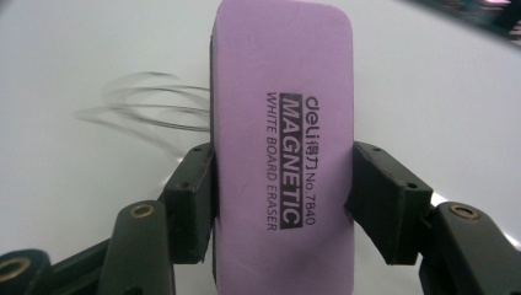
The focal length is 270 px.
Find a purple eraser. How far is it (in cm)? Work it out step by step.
Location: (283, 41)
Edge pixels: (216, 147), (352, 147)
Span in the image = 352 − 216 = 136 px
True span ≈ 4.6 cm
Depth = focal length × true span ÷ span in the image = 270 × 4.6 ÷ 136 = 9.1 cm
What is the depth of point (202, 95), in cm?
15.5
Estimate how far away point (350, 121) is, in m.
0.090
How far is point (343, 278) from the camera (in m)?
0.092
